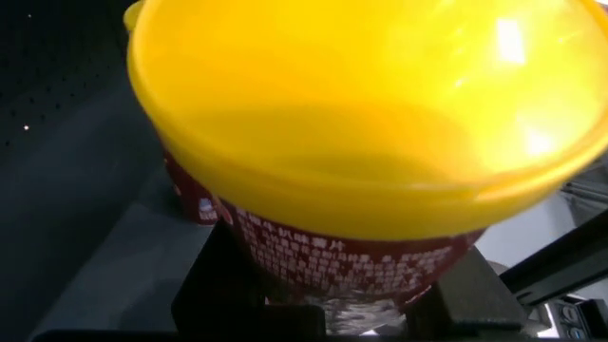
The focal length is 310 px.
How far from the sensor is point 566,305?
0.436m

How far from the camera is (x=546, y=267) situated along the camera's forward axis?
27.3 cm

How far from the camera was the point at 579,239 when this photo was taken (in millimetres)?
246

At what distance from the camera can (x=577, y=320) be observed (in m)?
0.422

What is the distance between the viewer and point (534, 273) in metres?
0.284

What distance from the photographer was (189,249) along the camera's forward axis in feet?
0.991
